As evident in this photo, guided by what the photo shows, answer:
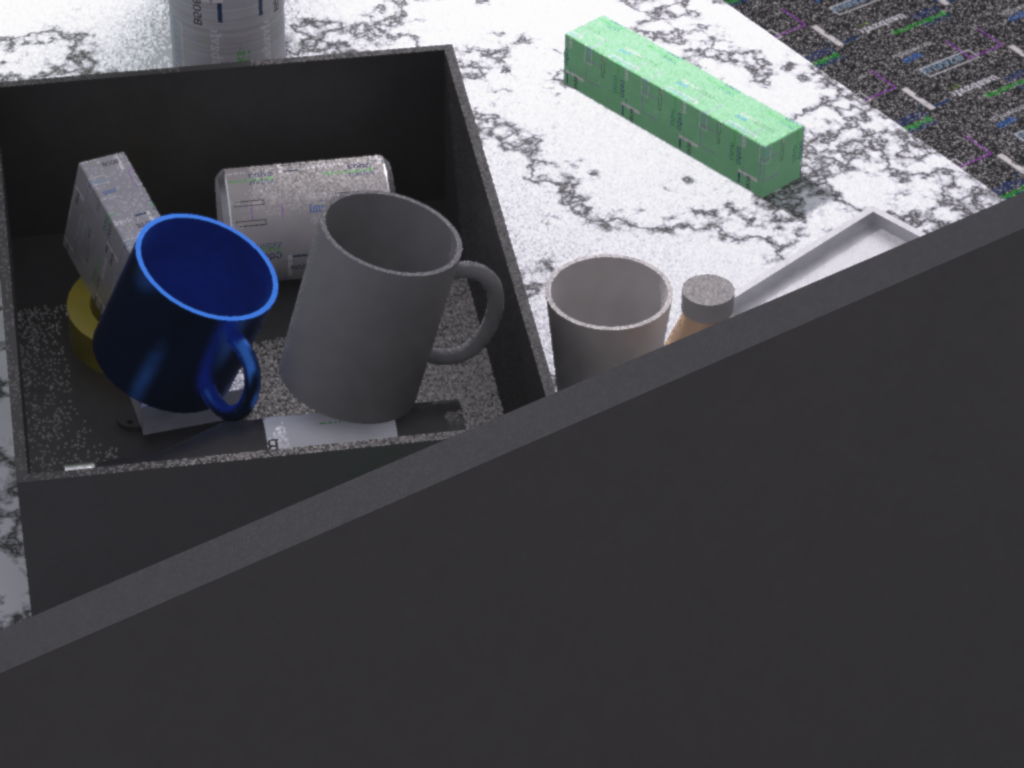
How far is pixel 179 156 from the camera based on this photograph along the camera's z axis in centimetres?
207.7

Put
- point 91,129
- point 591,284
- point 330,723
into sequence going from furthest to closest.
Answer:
1. point 91,129
2. point 591,284
3. point 330,723

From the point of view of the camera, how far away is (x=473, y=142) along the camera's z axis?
1.977 metres

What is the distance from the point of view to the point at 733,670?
1.397 metres

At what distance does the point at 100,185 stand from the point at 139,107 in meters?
0.110

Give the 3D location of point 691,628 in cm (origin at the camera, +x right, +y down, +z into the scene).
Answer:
(7.6, 10.4, 136.2)

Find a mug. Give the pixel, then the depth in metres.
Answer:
[178,337], 1.837 metres

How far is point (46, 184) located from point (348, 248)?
0.304 m

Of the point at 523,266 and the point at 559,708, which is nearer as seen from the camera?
the point at 559,708

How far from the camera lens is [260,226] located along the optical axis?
2.007 m

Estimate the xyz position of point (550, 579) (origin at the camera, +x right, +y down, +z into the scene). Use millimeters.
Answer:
(15, 79, 1287)

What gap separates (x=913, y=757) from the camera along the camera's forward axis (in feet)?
4.996

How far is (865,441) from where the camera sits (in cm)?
136.5

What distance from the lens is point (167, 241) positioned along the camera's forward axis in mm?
1890

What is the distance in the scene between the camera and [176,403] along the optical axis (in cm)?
187.1

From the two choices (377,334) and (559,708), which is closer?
(559,708)

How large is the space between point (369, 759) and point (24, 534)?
1.666ft

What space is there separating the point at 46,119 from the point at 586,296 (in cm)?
38.0
